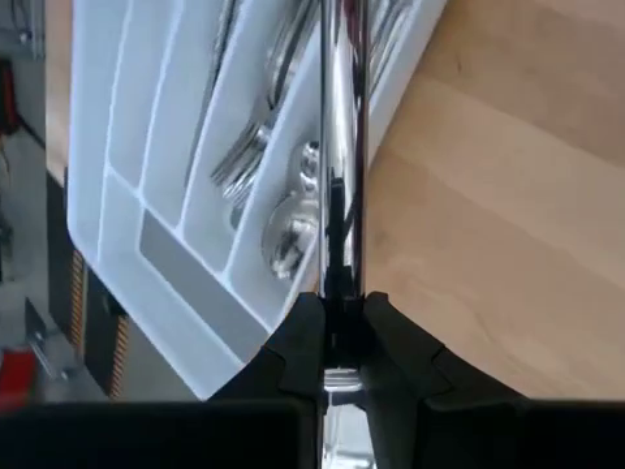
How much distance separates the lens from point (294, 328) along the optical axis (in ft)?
0.26

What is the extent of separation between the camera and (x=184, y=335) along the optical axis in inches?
15.96

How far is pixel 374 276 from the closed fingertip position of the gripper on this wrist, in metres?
0.17

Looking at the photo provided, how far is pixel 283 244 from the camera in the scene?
27.2cm

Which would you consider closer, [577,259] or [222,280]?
[577,259]

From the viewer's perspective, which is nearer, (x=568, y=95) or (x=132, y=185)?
(x=568, y=95)

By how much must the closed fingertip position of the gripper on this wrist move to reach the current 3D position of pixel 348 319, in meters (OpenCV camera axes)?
(-0.001, -0.001, -0.017)

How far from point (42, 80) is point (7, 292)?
2459 mm

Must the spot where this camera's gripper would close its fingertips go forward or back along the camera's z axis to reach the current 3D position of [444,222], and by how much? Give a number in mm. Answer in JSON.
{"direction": "forward", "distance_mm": 131}

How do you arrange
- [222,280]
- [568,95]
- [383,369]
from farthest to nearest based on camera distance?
[222,280], [568,95], [383,369]

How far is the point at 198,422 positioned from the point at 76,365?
3.77m

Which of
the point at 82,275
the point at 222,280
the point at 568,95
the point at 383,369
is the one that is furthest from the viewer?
the point at 82,275

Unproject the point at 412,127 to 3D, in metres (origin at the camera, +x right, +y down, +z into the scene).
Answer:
(0.056, -0.061, 0.240)

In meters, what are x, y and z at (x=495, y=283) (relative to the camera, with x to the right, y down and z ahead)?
(0.100, 0.027, 0.231)

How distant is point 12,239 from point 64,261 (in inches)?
41.67

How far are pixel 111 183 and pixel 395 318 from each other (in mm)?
403

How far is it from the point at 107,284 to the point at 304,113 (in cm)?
30.5

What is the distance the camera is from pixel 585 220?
0.20 meters

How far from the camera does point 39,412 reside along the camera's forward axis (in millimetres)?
35

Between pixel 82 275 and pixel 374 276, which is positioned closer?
pixel 374 276

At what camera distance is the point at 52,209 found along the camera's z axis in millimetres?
2805

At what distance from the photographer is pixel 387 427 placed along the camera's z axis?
0.268ft

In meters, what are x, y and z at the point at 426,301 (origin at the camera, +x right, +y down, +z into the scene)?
(0.070, 0.041, 0.260)

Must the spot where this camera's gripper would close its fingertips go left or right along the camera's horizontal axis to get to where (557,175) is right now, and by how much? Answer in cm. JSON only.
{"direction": "right", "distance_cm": 10.7}

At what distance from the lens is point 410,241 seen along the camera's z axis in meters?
0.26

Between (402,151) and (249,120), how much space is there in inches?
4.34

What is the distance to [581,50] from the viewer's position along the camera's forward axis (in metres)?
0.18
